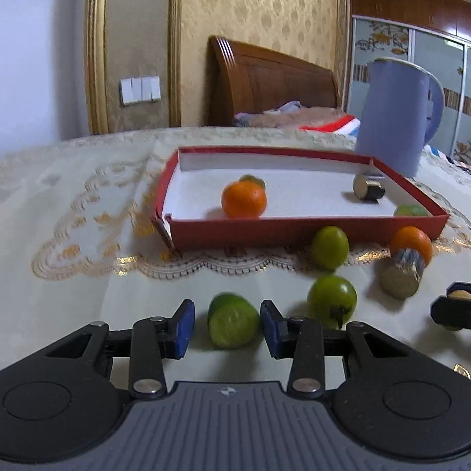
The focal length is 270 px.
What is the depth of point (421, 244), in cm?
18.9
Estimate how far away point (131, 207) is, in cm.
27.2
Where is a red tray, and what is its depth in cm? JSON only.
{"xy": [303, 232], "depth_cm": 22.0}
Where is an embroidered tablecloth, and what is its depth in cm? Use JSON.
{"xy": [49, 203], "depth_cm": 29.2}
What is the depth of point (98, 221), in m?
0.261
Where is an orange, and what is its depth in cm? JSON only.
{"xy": [244, 199], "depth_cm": 24.8}
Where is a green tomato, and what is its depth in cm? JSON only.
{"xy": [332, 301], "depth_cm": 15.1}
